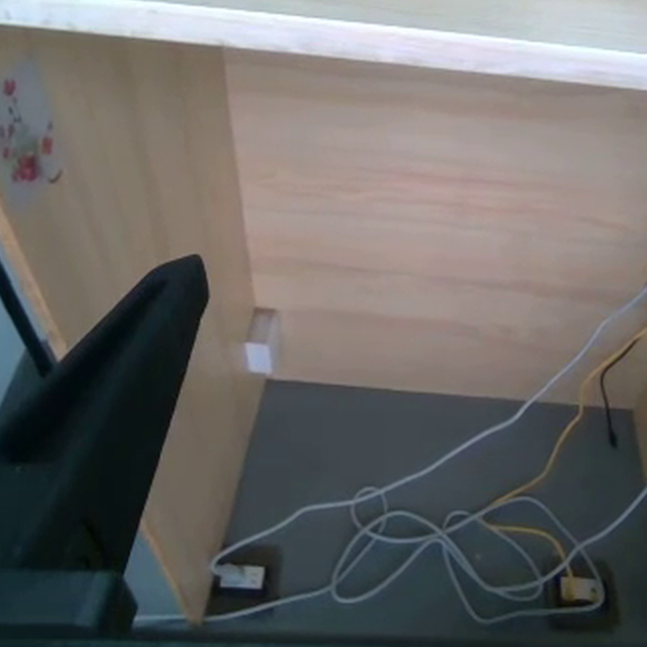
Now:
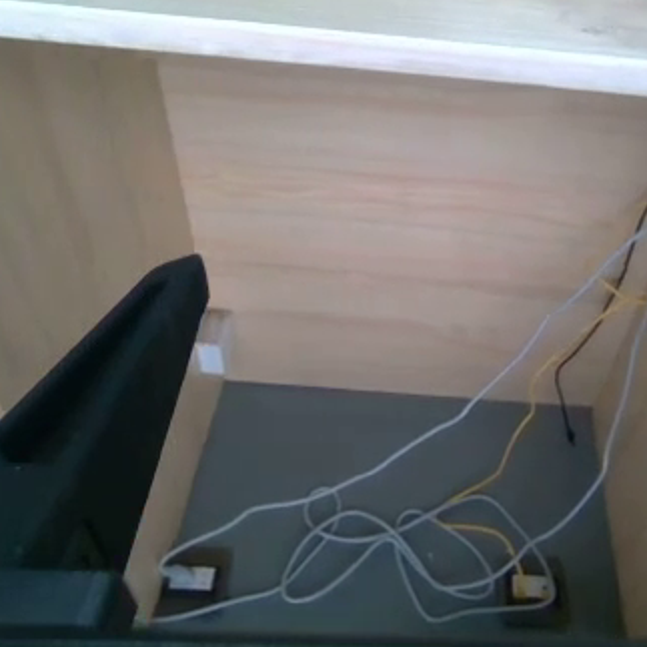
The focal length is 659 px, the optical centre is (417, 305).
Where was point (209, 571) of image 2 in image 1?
[259, 571]
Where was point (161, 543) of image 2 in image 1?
[211, 542]
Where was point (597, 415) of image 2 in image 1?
[639, 418]
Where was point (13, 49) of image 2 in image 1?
[115, 49]
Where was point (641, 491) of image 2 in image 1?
out of view
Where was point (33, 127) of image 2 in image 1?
[128, 127]
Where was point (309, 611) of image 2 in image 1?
[359, 611]
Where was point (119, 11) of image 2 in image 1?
[309, 17]
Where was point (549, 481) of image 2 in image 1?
[594, 484]
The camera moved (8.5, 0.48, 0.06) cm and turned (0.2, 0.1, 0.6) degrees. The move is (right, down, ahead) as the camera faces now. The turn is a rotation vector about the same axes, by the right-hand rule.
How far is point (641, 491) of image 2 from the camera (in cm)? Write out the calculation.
Same point in image 1: out of view, so can't triangulate
Depth ≈ 105.0 cm
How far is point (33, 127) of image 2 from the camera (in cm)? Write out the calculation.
Same point in image 1: (128, 127)
Lens distortion: small
Corrected for the turn = (128, 127) rotated by (-0.2, -0.1, -0.6) degrees = (125, 132)
Disparity in x = 125 - 33 = 92 px
Pixels from centre = 125 - 417 = -292 px
Depth = (focal length · move right - pixels from centre · move ahead) / disparity = (659 · 8.5 - (-292) · 0.06) / 92 = (5601.5 - (-17.52)) / 92 = 5619.02 / 92 = 61.1 cm
